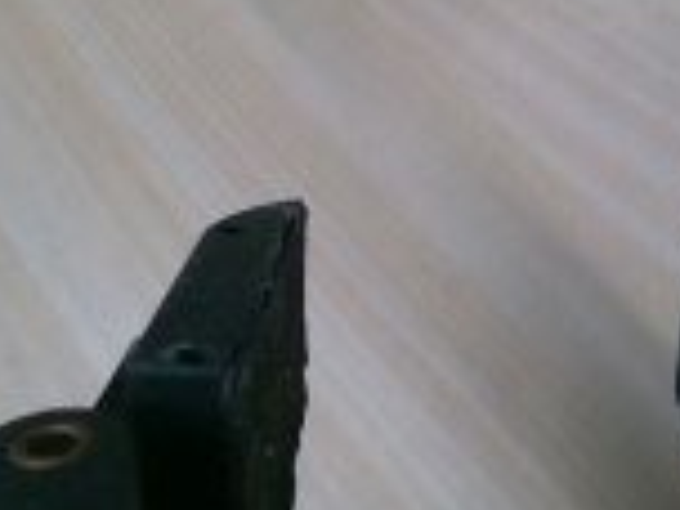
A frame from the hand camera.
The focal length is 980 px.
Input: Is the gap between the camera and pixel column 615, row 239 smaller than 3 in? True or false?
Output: false
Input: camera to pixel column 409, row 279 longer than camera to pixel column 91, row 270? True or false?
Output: false
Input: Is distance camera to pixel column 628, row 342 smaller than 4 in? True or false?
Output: false
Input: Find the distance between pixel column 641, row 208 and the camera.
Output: About 5.8 in from the camera.
